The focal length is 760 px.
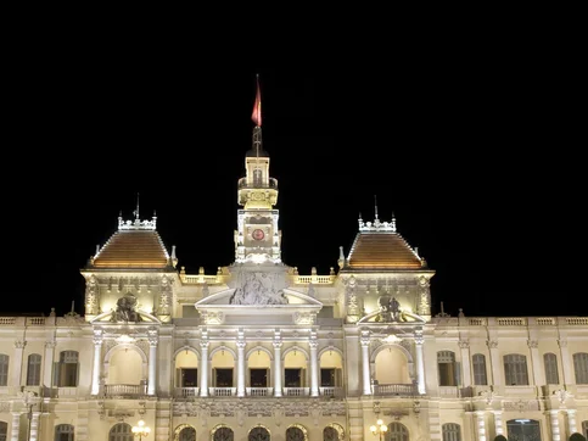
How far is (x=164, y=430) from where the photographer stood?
181 ft

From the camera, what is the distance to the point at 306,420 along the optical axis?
2223 inches

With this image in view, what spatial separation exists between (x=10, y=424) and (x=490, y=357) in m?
37.2

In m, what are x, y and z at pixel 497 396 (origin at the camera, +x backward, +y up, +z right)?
(-57.04, -13.17, 15.20)

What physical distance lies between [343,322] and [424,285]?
7125 mm

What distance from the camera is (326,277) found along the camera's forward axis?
62813 millimetres

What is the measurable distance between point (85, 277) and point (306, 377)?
19.1 m

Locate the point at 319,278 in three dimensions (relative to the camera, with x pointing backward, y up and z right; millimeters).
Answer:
(-62731, -4798, 2112)

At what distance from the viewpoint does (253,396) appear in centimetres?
5640

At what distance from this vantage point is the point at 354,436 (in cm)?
5603

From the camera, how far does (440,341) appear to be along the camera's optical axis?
6022 cm

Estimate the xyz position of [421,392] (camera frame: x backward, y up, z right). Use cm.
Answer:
(-5673, -1287, 954)

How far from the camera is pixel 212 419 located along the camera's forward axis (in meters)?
55.9

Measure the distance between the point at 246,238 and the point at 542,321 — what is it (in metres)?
24.6

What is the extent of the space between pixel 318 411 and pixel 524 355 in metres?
17.1

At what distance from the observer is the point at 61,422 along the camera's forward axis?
56.6 m

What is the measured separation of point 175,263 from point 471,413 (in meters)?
25.7

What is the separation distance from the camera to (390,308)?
5864 cm
